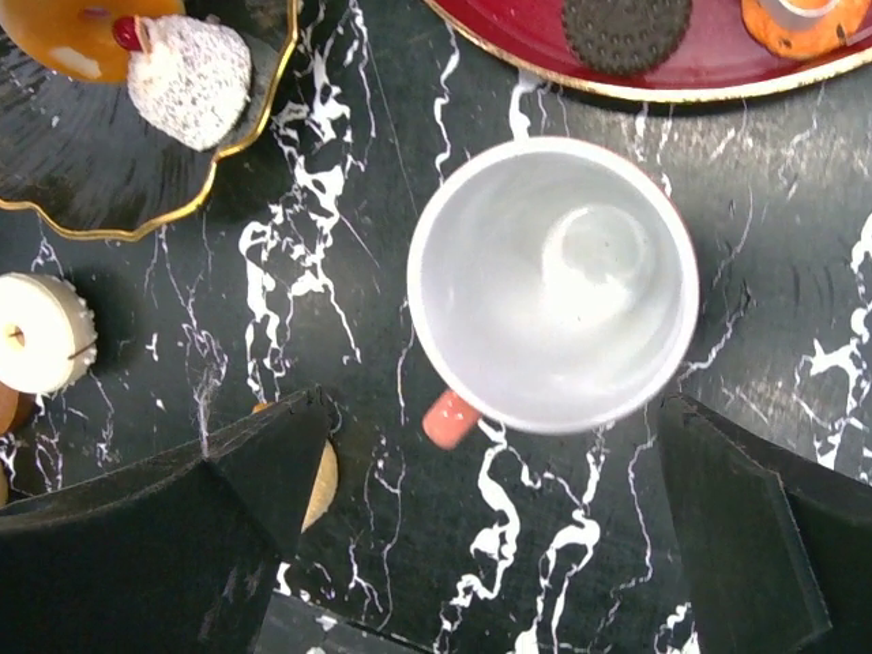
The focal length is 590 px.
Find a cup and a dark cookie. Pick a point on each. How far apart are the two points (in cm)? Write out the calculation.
Cup: at (552, 282), depth ≈ 25.8 cm
Dark cookie: at (624, 33), depth ≈ 22.8 cm
Difference across the image ≈ 9.8 cm
Depth difference = 25.8 − 22.8 = 3.0 cm
Total distance = √(difference across the image² + depth difference²) = √(9.8² + 3.0²) = 10.2 cm
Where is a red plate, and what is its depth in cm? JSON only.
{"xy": [720, 67], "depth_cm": 22.7}
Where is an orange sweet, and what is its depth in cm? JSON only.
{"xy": [57, 27], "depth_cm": 24.6}
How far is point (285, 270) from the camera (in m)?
0.305
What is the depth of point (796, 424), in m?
0.250
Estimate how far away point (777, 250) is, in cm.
23.9
